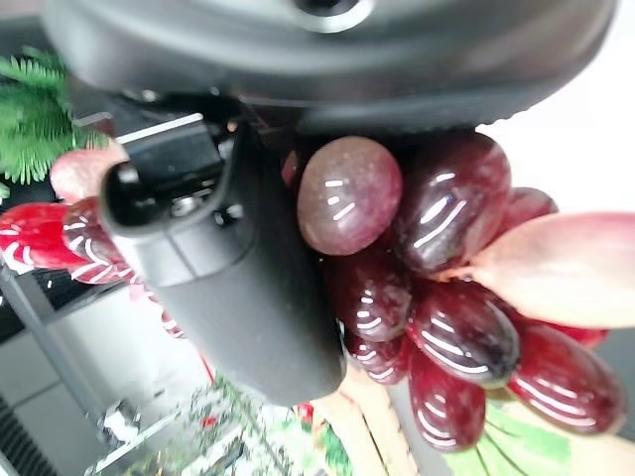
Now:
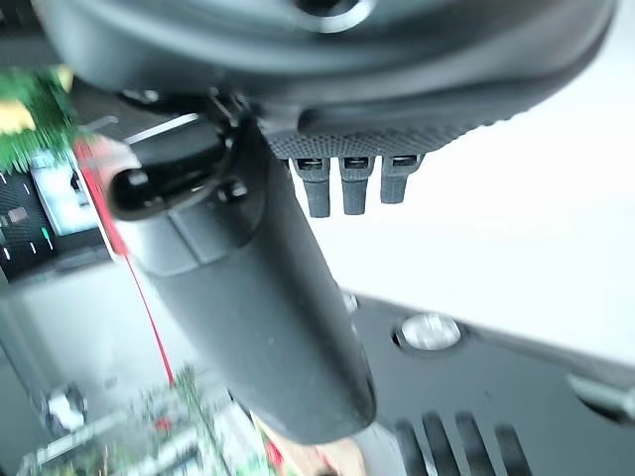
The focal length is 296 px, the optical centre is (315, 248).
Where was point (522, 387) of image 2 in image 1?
hidden
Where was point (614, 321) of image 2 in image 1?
out of view
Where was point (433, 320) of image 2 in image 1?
hidden
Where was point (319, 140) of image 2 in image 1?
moved
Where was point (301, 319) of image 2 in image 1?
on the gripper
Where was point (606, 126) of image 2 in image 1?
out of view
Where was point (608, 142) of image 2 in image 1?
out of view
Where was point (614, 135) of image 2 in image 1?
out of view
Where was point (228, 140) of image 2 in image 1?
on the gripper
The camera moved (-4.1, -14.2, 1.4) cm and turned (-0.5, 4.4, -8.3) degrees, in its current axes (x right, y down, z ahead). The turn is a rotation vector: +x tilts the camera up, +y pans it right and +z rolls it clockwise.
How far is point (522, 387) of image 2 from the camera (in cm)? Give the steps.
Same point in image 1: hidden, so can't triangulate
Depth ≈ 57.1 cm
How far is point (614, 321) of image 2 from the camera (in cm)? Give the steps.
Same point in image 1: out of view, so can't triangulate
Depth ≈ 53.8 cm
